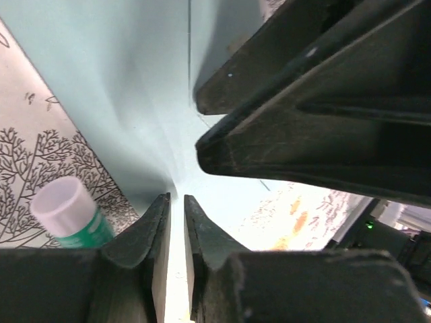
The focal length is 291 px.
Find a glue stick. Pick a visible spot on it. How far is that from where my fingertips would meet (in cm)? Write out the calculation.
Where the fingertips would meet: pixel (175, 201), depth ≈ 14.9 cm
Glue stick: pixel (70, 214), depth ≈ 9.9 cm
Ahead = object depth − fingertip depth = 9.9 − 14.9 = -5.0 cm
Right of the fingertips ≈ -3.6 cm
Down from the fingertips ≈ -0.2 cm
Distance = √(ahead² + right² + down²) = √((-5.0)² + (-3.6)² + (-0.2)²) = 6.2 cm
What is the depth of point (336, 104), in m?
0.078
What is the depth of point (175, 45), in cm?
12.5
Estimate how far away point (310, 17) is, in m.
0.119
